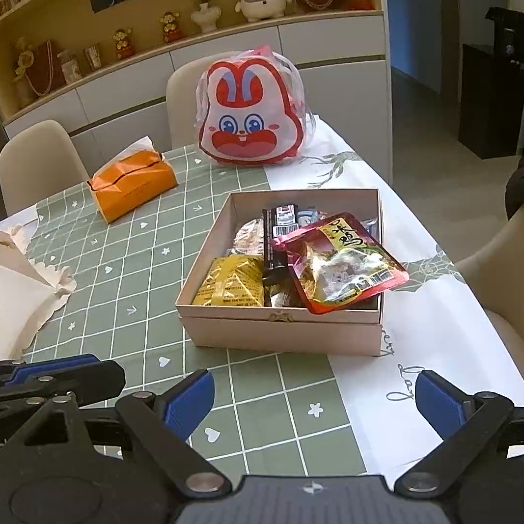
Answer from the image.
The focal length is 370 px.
Q1. When carrying the rabbit-face bag near (252, 113) past obstacles, does the arm need more clearance than with the red snack packet near (338, 263)?
A1. yes

Q2. Held up at the same distance, which would hide a larger area of the wall behind it, the red snack packet near (338, 263) or the rabbit-face bag near (252, 113)?
A2. the rabbit-face bag

